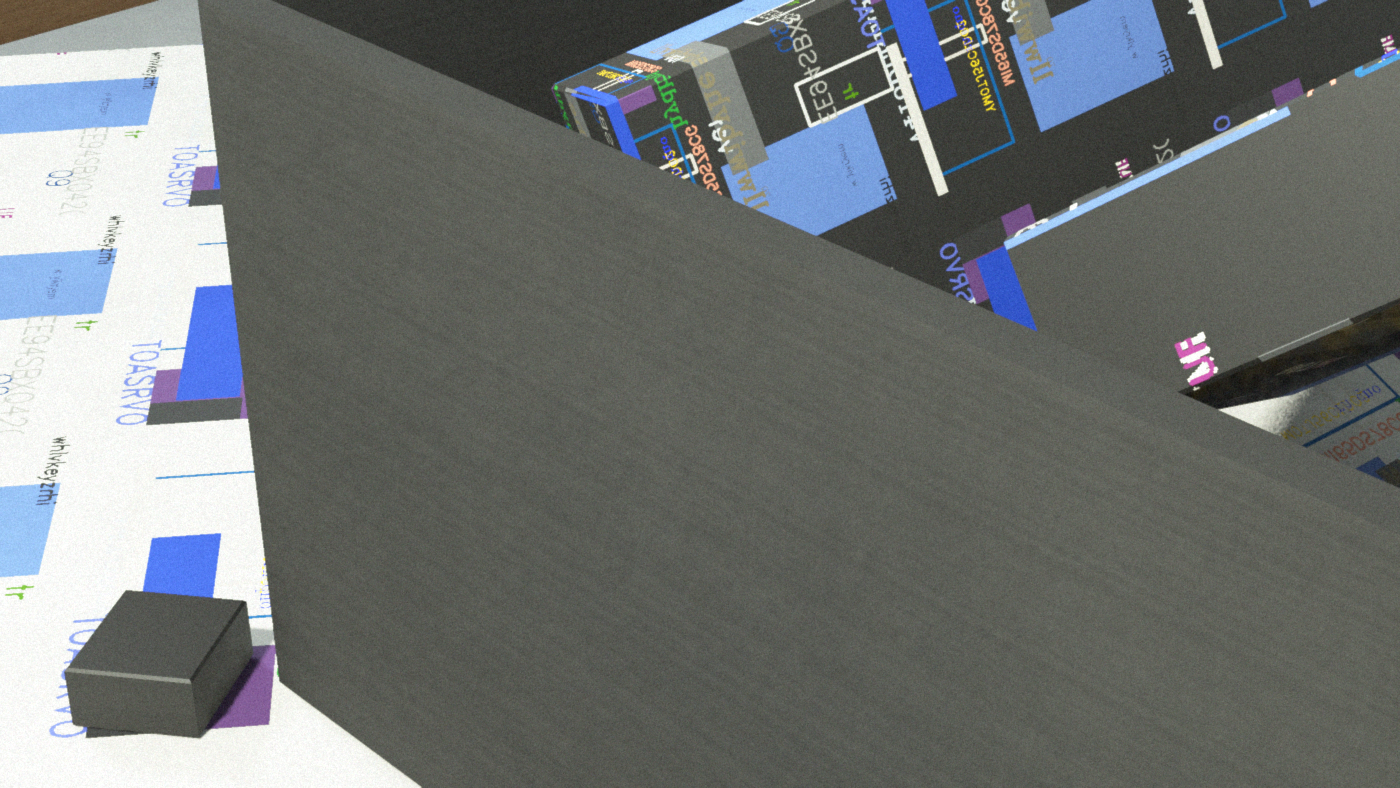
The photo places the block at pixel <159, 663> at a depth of 25 inches.
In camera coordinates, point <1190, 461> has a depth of 15 inches.
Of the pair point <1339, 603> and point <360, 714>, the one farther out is point <360, 714>.
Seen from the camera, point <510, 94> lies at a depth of 25 inches.
